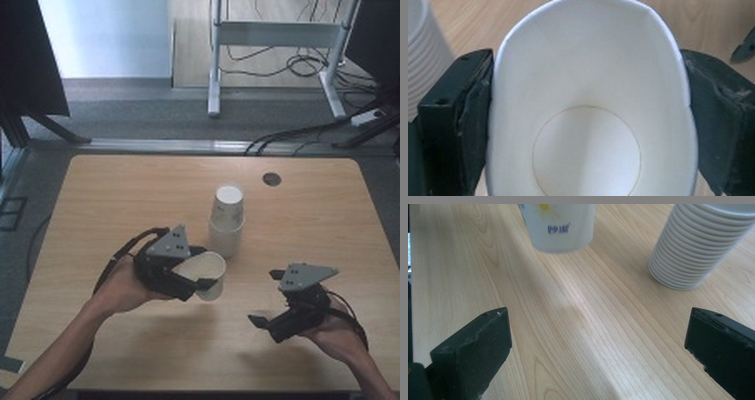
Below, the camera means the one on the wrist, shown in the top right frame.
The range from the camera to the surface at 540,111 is 4.6 inches.
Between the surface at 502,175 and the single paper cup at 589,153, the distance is 1.4 inches.
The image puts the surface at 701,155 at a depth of 3.6 inches.
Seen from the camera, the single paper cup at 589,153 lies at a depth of 4.7 inches.
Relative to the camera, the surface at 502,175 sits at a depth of 3.7 inches.
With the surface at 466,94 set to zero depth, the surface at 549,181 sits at 1.5 inches.
